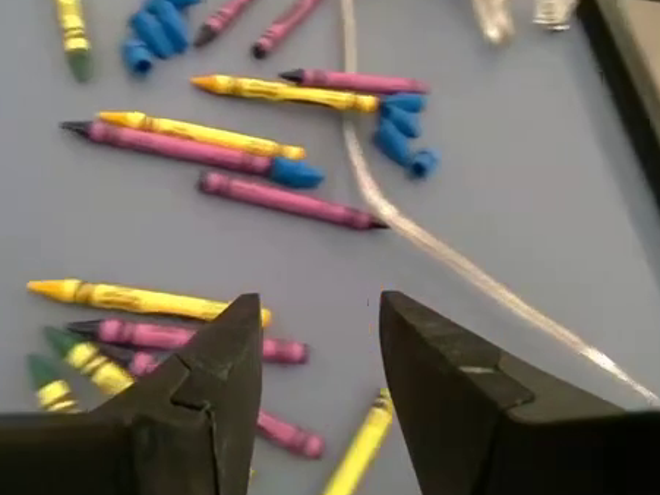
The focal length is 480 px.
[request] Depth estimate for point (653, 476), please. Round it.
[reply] Its depth is about 4 centimetres.
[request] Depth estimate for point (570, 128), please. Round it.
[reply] Its depth is about 32 centimetres.
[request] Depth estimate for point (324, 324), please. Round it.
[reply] Its depth is about 21 centimetres.
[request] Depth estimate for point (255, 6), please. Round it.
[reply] Its depth is about 26 centimetres.
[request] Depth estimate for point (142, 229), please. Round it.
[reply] Its depth is about 19 centimetres.
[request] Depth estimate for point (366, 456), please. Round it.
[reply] Its depth is about 19 centimetres.
